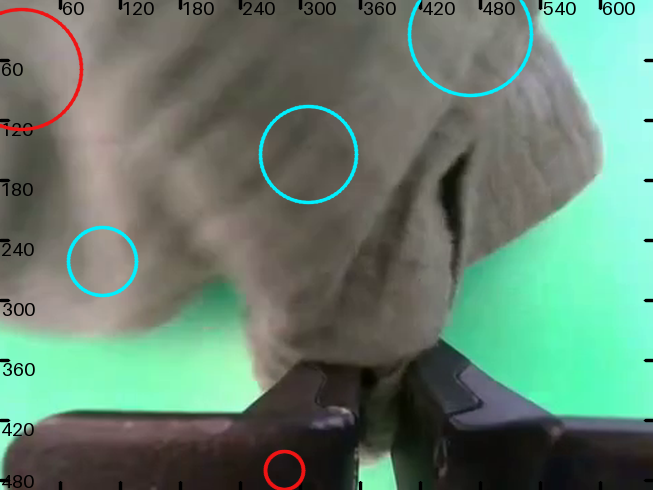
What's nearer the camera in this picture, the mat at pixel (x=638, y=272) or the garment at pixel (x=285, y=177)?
garment
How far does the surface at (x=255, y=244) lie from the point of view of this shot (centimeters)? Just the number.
9.1
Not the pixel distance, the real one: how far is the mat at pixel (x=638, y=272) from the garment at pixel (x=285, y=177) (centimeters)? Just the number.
10.1
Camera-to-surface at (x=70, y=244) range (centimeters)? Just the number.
12.4
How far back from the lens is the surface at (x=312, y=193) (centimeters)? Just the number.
8.8
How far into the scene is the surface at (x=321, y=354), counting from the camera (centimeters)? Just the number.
7.5
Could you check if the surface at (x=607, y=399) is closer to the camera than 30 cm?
yes
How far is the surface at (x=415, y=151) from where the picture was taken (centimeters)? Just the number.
8.9
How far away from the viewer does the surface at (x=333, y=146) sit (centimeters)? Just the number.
8.7
